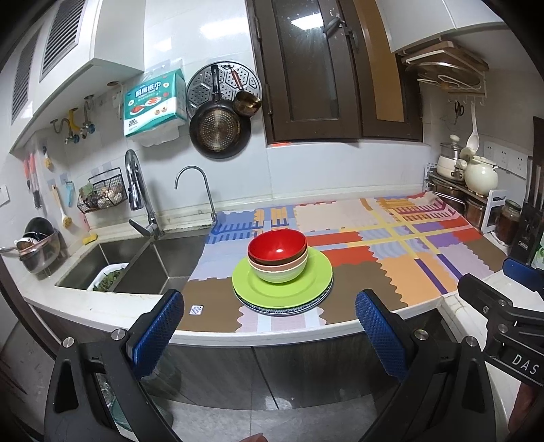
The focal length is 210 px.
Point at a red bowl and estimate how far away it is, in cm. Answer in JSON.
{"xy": [274, 247], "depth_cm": 44.4}
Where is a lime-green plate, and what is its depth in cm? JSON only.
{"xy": [303, 289], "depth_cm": 39.1}
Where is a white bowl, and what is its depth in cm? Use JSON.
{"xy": [286, 275], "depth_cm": 37.9}
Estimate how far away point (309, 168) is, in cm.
73.2
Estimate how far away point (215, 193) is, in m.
0.773
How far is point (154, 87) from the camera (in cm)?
49.1
